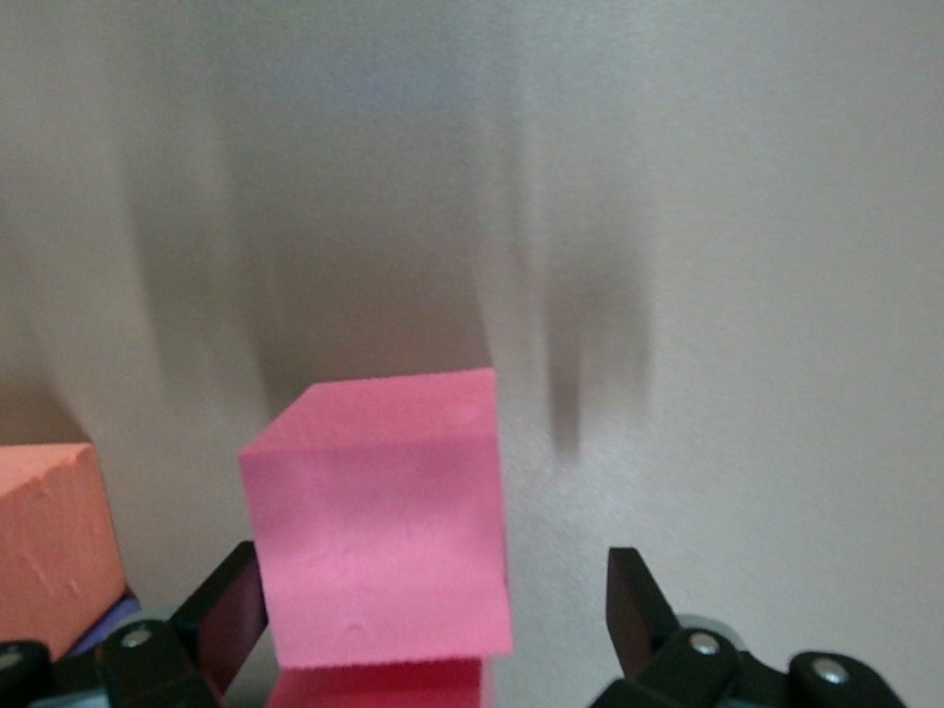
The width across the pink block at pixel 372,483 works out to 0.054m.
